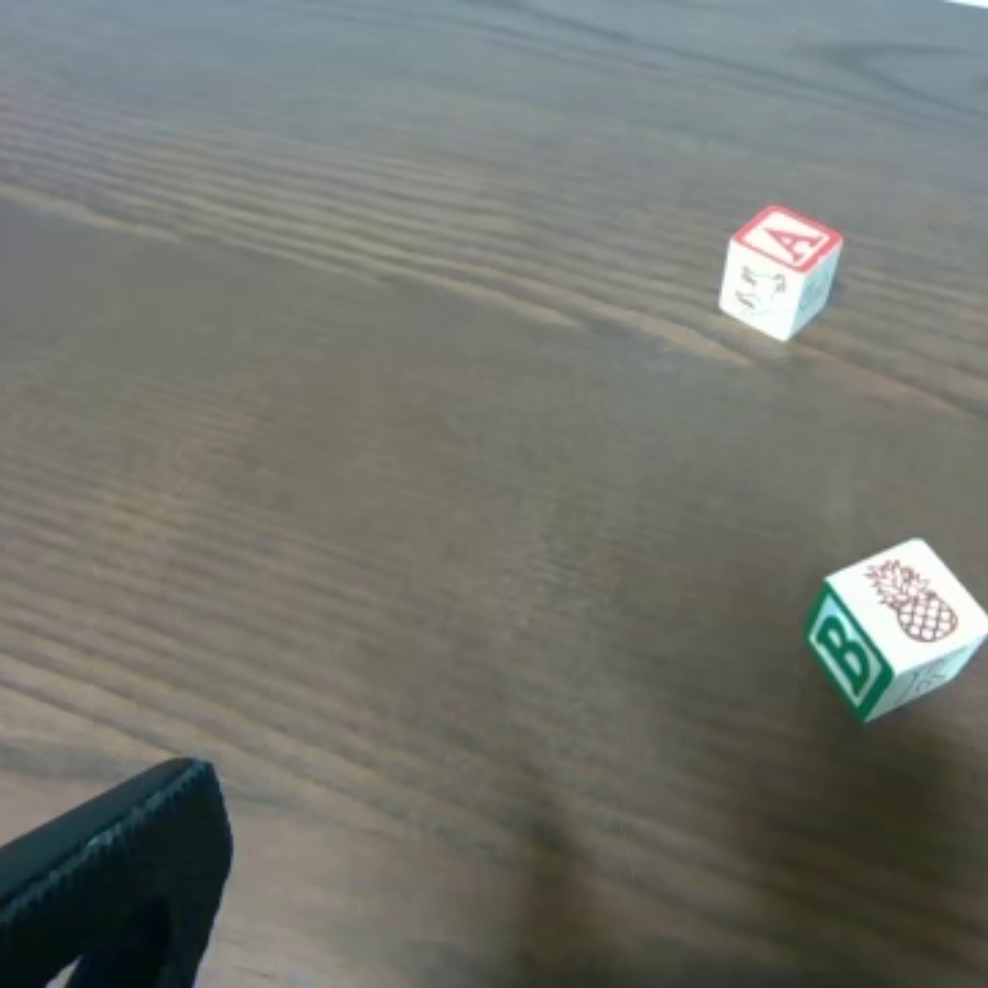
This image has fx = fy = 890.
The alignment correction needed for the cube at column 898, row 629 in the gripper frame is 6.5 cm to the right and 4.8 cm down.
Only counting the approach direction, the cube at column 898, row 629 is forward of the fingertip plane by 10.4 cm.
